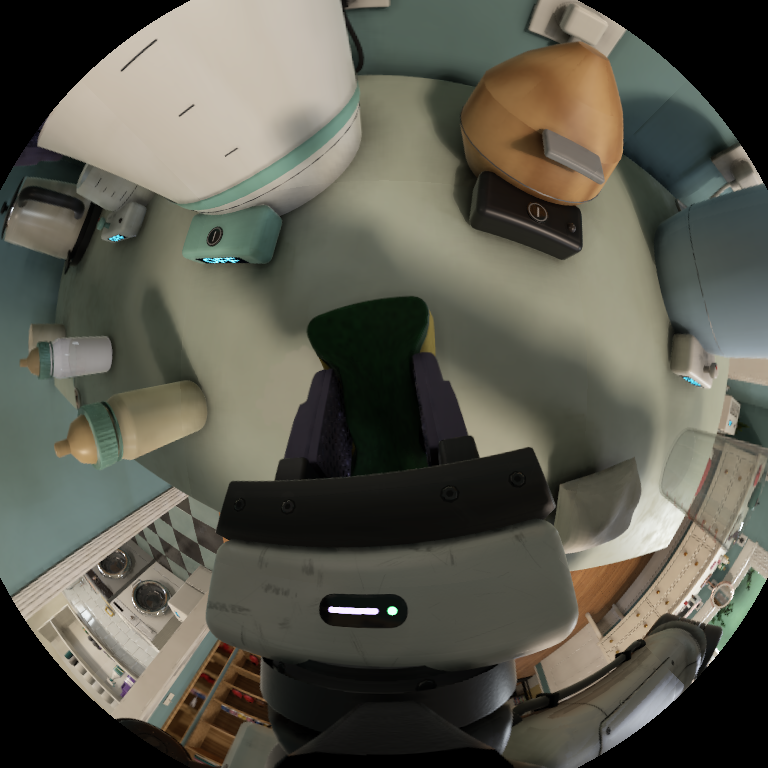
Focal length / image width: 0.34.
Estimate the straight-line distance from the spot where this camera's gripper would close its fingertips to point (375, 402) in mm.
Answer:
10

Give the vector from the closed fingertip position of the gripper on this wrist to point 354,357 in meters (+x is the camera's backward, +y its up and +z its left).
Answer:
(0.010, 0.016, 0.012)

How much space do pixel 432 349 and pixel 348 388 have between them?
4.8 centimetres

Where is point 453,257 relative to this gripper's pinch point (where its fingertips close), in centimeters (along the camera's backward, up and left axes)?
(-4.4, 9.9, -5.5)

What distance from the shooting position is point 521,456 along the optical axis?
61 millimetres

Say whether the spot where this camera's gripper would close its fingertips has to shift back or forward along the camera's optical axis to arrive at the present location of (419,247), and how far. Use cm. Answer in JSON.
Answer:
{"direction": "forward", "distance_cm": 4.5}

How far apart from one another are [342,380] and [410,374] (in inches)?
1.23

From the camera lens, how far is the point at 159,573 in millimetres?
1408

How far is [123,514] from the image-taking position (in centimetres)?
51.5

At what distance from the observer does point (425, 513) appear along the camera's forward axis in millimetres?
56

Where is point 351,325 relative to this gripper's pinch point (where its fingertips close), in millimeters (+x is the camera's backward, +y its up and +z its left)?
(11, 31, 13)

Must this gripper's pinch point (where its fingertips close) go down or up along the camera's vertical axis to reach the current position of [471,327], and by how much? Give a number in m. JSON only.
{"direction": "up", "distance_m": 0.045}

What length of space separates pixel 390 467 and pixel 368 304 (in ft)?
0.267

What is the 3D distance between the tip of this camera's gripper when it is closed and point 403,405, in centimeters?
1.8

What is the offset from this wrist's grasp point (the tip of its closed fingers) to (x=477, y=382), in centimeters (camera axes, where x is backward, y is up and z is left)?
(-5.6, 0.4, -7.3)

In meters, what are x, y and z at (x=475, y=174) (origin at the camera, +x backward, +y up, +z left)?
(-0.160, 0.178, -0.078)

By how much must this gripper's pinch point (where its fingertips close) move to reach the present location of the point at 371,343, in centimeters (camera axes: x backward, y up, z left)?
(1.1, 2.2, 0.4)

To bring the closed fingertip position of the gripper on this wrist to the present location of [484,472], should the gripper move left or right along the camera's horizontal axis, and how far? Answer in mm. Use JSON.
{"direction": "right", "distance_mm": 28}

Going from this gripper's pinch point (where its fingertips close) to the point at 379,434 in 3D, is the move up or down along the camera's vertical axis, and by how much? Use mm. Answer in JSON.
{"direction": "down", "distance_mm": 22}

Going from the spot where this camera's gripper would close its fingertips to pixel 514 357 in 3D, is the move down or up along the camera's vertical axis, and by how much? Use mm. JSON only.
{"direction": "up", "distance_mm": 24}
